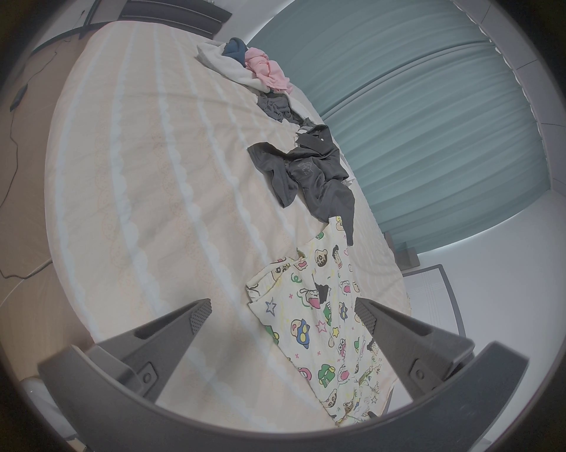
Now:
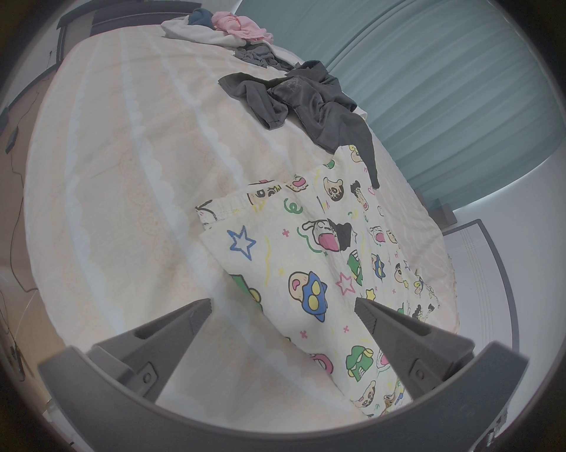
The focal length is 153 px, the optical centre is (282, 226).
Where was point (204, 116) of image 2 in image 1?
[240, 197]
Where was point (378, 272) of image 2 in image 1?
[342, 315]
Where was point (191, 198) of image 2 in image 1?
[240, 277]
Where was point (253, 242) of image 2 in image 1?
[275, 305]
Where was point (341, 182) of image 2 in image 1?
[326, 251]
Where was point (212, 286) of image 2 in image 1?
[252, 331]
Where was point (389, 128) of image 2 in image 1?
[372, 176]
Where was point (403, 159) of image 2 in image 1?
[379, 204]
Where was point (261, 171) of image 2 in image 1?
[277, 248]
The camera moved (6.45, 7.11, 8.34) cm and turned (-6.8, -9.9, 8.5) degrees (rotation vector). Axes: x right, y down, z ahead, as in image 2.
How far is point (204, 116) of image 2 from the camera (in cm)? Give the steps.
Match in image 1: (240, 197)
Lens distortion: too large to triangulate
Depth by eye ≈ 15.4 cm
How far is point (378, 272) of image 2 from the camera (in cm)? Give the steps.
Match in image 1: (342, 315)
Lens distortion: too large to triangulate
Depth by eye ≈ 22.5 cm
